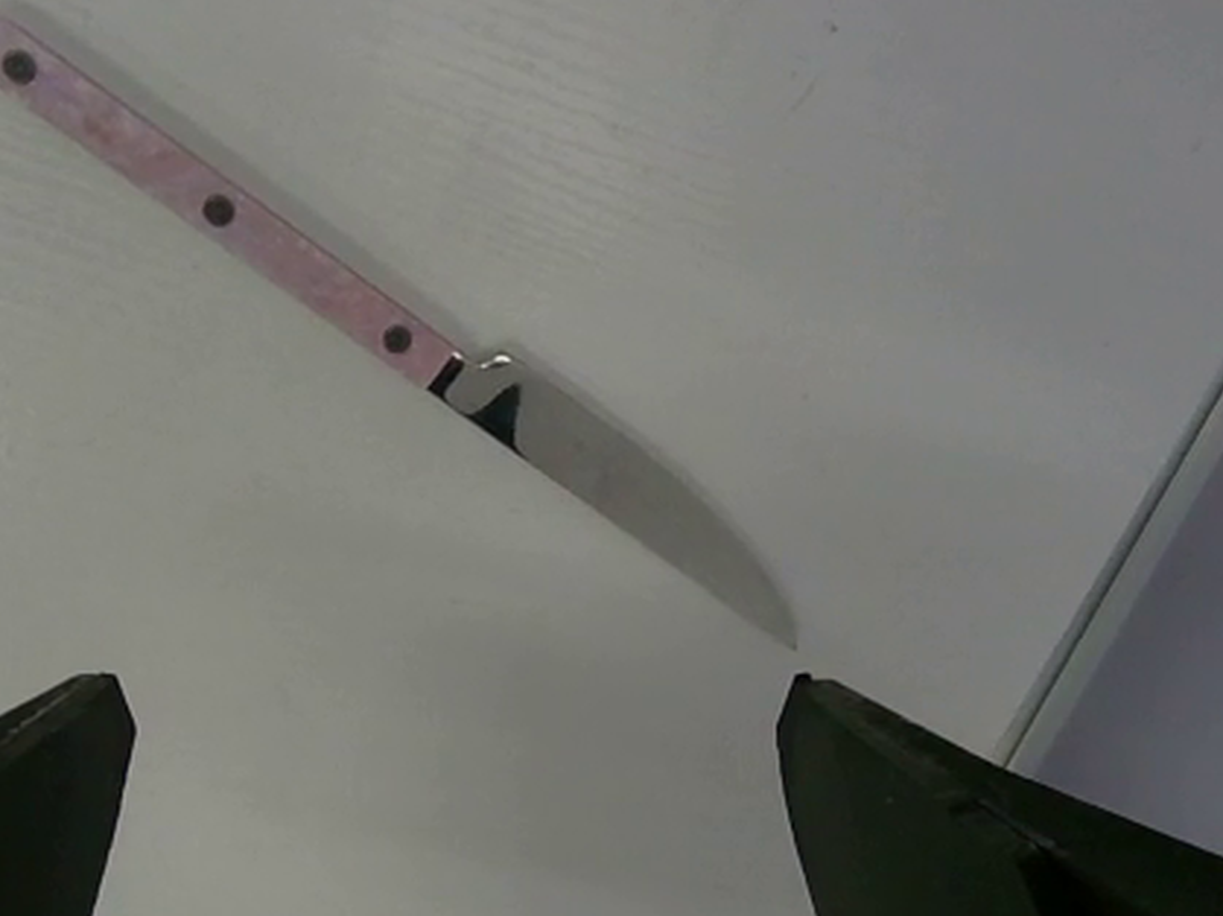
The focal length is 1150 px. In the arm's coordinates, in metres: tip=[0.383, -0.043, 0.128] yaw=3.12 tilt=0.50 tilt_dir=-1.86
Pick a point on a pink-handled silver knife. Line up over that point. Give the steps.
Pink-handled silver knife: at (223, 214)
Going straight down, the gripper lands at: (375, 431)
Offset right in the picture ~ -0.031 m
Offset up in the picture ~ 0.049 m
Picture right, in the arm's axes = (cos(yaw), sin(yaw)) = (cos(3.12), sin(3.12)) = (-1.000, 0.022)
Picture up, in the arm's axes = (-sin(yaw), cos(yaw)) = (-0.022, -1.000)
Move = offset right * picture right + offset up * picture up = -0.031 * (-1.000, 0.022) + 0.049 * (-0.022, -1.000) = (0.030, -0.050) m
New position = tip + move = (0.383, -0.043) + (0.030, -0.050) = (0.413, -0.093) m
Length of the move = sqrt(0.030**2 + (-0.050)**2) = 0.058 m
Lined up to begin with (within 0.02 m)? 0.058 >= 0.02, so no
